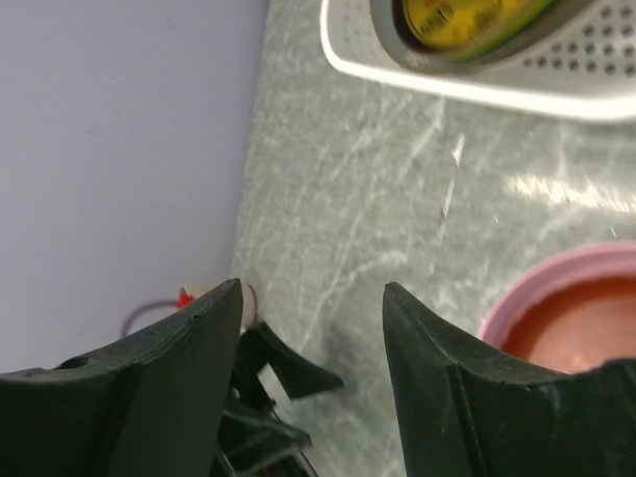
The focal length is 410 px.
Tell which is farther away: pixel (188,446) or pixel (128,66). Answer: pixel (128,66)
Tell which is farther away: pixel (348,368) or pixel (624,243). Answer: pixel (348,368)
Tell which is farther away: pixel (629,169) or pixel (416,390). Answer: pixel (629,169)
What's the camera's distance to pixel (17,176) (centimetres)? Roughly is fine. Answer: 64 centimeters
I need the actual distance from pixel (188,446) to pixel (416,390), not the on-screen one. (Unit: centimetres) Roughly is fine. Answer: 5 centimeters
how far away is pixel (128,66) from pixel (629,169)
(Unit: centimetres) Roughly is fine. Answer: 71 centimeters
